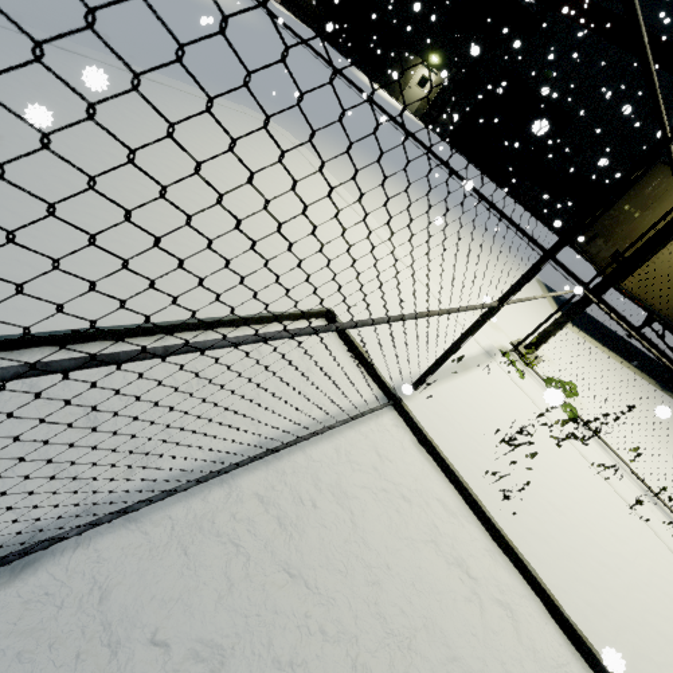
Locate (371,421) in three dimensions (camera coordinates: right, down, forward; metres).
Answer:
(0.32, 0.77, 4.01)

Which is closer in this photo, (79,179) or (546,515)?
(79,179)

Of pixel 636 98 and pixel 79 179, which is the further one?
pixel 636 98

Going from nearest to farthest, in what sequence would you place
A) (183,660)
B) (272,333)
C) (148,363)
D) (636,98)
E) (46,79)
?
1. (272,333)
2. (183,660)
3. (148,363)
4. (46,79)
5. (636,98)

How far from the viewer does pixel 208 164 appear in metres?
5.57

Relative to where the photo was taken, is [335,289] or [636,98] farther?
[636,98]

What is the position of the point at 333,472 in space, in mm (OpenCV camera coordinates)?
(-25, 1036, 3351)

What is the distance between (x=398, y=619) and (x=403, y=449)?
1.43 m

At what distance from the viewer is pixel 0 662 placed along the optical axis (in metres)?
1.74

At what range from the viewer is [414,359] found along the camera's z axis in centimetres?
493

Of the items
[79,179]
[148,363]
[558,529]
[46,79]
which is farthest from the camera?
[46,79]

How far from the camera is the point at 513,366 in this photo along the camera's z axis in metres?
6.69

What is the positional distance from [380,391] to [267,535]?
2.02 metres

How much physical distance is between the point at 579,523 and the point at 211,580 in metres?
3.81

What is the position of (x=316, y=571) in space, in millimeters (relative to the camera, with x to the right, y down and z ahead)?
(-129, 1455, 2729)

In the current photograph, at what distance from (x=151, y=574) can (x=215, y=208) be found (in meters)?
3.78

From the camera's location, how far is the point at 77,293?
2.98m

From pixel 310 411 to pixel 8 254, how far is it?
2.49 metres

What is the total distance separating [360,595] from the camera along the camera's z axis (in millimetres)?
2801

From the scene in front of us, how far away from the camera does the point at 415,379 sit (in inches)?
183

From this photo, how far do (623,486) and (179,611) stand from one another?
553 centimetres

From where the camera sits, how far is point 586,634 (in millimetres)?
3441

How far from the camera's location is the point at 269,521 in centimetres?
278
